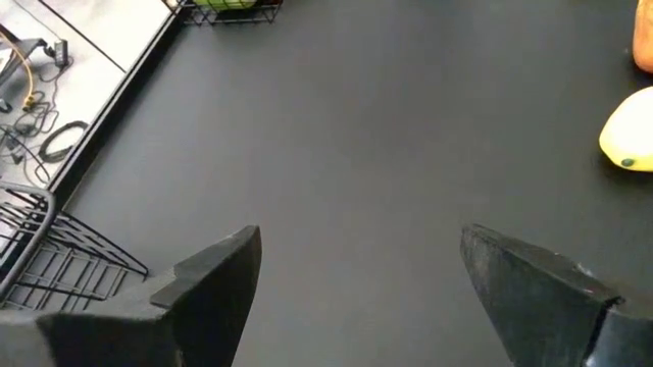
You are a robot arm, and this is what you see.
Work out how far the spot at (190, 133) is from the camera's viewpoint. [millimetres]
About 389 millimetres from the camera.
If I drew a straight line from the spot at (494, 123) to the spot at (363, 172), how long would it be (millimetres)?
roughly 125 millimetres
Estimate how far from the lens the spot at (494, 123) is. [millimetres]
295 millimetres or so.
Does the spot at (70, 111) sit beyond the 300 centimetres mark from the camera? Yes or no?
no
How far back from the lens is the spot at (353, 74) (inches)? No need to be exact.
The depth is 15 inches.
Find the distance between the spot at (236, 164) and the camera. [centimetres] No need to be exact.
About 35 centimetres from the camera.
